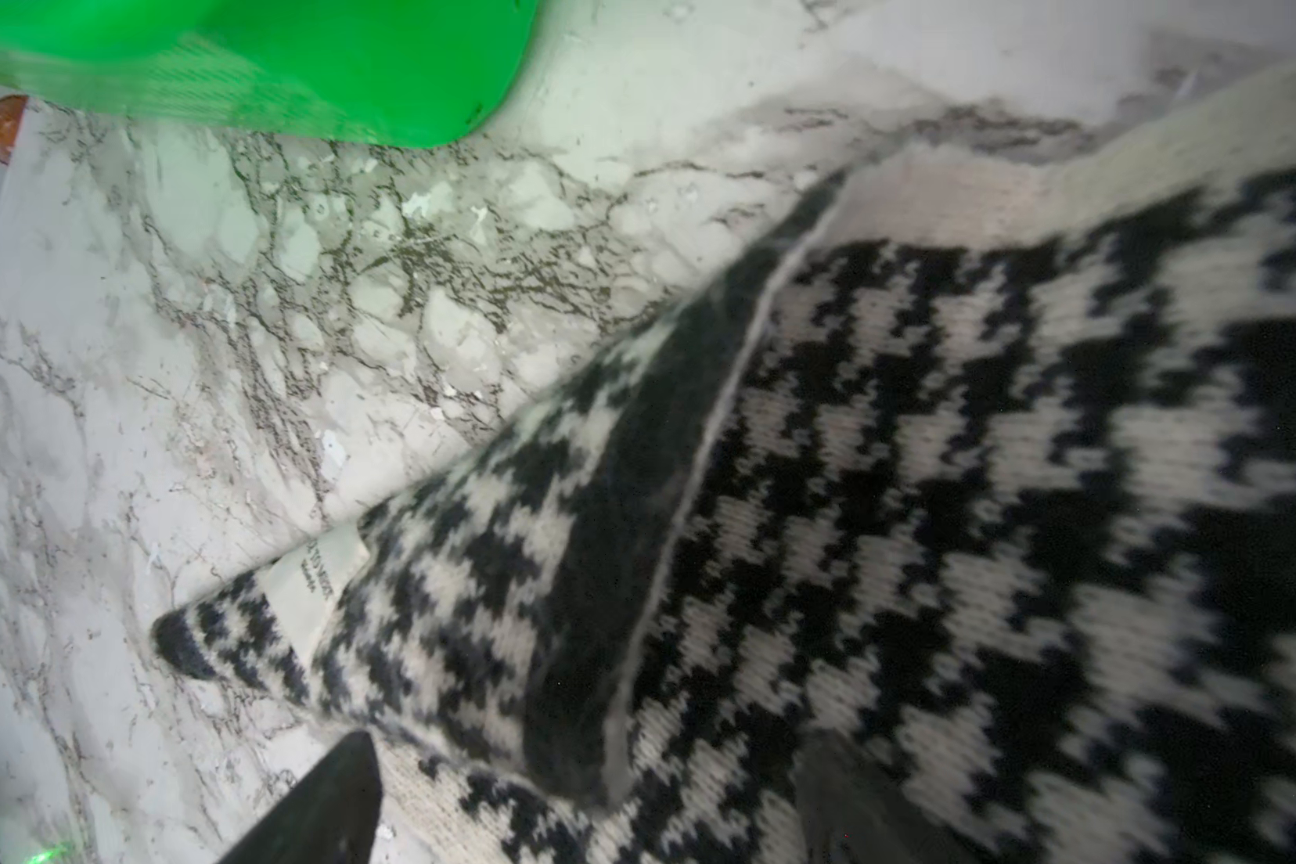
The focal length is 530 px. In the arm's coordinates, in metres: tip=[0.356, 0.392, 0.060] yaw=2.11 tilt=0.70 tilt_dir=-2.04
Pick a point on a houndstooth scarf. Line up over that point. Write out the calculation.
Houndstooth scarf: at (918, 500)
Where the gripper would land: (637, 707)
Error right in the image ≈ 0.059 m
Error up in the image ≈ 0.045 m
Image right, in the arm's axes = (cos(yaw), sin(yaw)) = (cos(2.11), sin(2.11)) = (-0.513, 0.858)
Image up, in the arm's axes = (-sin(yaw), cos(yaw)) = (-0.858, -0.513)
Move = error right × image right + error up × image up = 0.059 × (-0.513, 0.858) + 0.045 × (-0.858, -0.513) = (-0.069, 0.028) m
New position = tip + move = (0.356, 0.392) + (-0.069, 0.028) = (0.287, 0.420) m
Length of the move = √((-0.069)² + 0.028²) = 0.074 m
Lined up before moving (within 0.02 m)? 0.074 ≥ 0.02, so no
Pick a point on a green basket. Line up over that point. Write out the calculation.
Green basket: at (396, 73)
Where the gripper would land: (637, 707)
Error right in the image ≈ -0.052 m
Error up in the image ≈ 0.147 m
Image right, in the arm's axes = (cos(yaw), sin(yaw)) = (cos(2.11), sin(2.11)) = (-0.513, 0.858)
Image up, in the arm's axes = (-sin(yaw), cos(yaw)) = (-0.858, -0.513)
Move = error right × image right + error up × image up = -0.052 × (-0.513, 0.858) + 0.147 × (-0.858, -0.513) = (-0.099, -0.120) m
New position = tip + move = (0.356, 0.392) + (-0.099, -0.120) = (0.257, 0.272) m
Length of the move = √((-0.099)² + (-0.120)²) = 0.156 m
Lined up before moving (within 0.02 m)? 0.156 ≥ 0.02, so no
